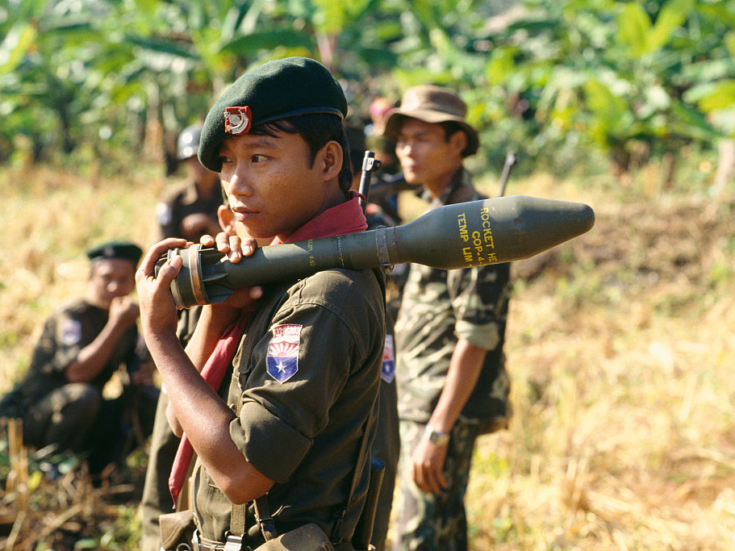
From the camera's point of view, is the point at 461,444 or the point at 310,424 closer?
the point at 310,424

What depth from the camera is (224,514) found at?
167cm

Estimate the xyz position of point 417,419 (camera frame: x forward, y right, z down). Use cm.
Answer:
(312, 21, 61)

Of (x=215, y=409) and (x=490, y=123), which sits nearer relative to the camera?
(x=215, y=409)

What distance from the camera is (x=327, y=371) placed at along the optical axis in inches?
58.7

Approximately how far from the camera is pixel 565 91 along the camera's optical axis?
12653 mm

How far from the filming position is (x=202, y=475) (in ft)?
5.77

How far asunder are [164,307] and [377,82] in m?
18.1

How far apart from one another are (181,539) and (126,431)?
297 centimetres

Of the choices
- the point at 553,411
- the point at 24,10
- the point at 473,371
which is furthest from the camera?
the point at 24,10

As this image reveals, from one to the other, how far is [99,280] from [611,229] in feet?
20.0

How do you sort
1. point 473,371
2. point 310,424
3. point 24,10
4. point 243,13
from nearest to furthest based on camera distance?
1. point 310,424
2. point 473,371
3. point 243,13
4. point 24,10

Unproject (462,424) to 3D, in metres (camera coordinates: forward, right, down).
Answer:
(3.09, 0.40, 0.62)

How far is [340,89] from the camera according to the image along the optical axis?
1761mm

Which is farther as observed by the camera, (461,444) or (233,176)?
(461,444)

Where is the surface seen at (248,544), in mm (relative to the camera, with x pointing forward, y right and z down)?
(1626, -264, 595)

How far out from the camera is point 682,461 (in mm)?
4944

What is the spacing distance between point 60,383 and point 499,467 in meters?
2.74

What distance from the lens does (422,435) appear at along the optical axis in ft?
10.2

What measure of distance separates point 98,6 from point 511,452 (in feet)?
85.8

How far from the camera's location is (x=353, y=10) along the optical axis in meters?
11.2

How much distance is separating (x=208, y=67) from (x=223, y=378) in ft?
38.4

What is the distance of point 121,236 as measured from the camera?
377 inches
